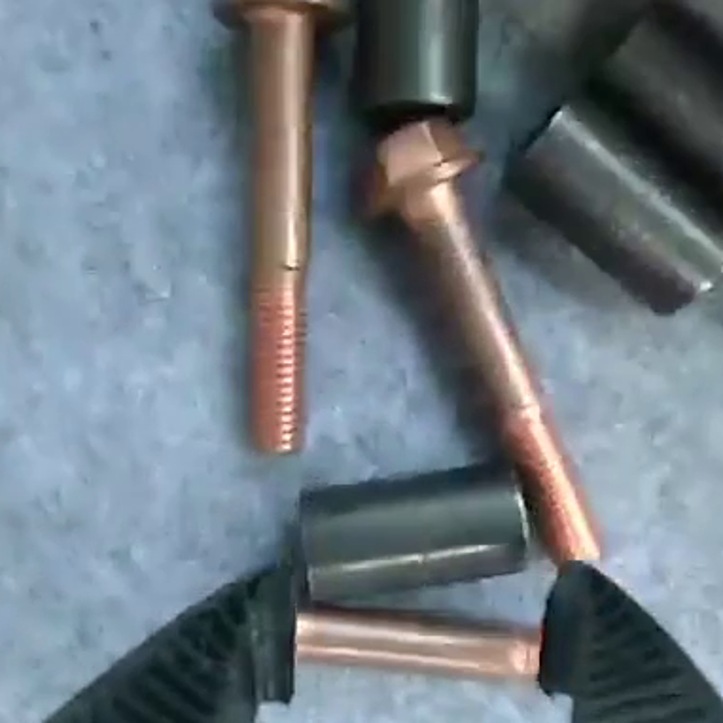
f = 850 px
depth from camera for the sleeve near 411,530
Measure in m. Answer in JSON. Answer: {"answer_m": 0.131}
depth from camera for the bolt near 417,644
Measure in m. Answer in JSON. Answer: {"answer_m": 0.138}
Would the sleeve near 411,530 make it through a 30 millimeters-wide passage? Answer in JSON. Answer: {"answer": true}
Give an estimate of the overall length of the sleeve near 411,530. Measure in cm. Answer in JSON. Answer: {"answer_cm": 3.5}
